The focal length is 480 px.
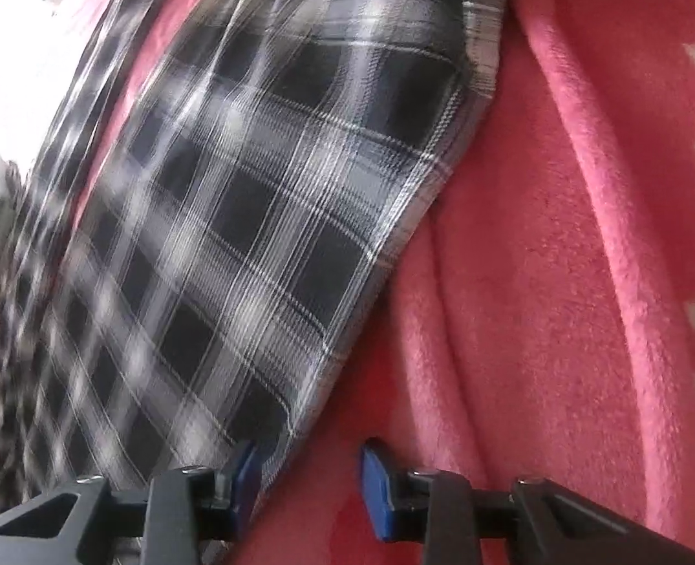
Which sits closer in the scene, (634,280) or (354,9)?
(634,280)

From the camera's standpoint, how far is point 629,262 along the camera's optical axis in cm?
10.7

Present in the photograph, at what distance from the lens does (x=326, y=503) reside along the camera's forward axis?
164mm

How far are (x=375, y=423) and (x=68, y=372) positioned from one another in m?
0.278

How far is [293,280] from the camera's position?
0.183 m

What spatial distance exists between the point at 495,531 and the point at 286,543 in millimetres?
118

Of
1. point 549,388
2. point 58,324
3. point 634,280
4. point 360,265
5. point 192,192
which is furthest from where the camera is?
point 58,324

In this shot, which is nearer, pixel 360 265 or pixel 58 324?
pixel 360 265

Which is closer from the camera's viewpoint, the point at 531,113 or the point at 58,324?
the point at 531,113

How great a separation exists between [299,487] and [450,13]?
185 mm

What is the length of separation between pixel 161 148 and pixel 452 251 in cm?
20.4

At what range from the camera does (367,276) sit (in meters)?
0.156

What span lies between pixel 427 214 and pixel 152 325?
0.540 feet

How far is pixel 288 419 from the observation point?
173 mm

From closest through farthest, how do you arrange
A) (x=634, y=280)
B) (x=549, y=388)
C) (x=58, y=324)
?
1. (x=634, y=280)
2. (x=549, y=388)
3. (x=58, y=324)

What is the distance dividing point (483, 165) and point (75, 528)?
14.7 centimetres

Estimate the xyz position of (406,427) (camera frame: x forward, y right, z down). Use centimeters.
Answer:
(15.1, 1.9, 4.7)

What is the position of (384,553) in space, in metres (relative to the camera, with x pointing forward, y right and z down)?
(0.149, 0.014, 0.094)

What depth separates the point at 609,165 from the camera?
0.114 meters

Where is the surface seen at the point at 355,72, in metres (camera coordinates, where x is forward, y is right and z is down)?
(0.180, 0.004, -0.084)

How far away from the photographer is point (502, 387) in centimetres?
13.5

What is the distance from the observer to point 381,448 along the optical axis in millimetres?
147

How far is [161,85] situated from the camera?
299mm
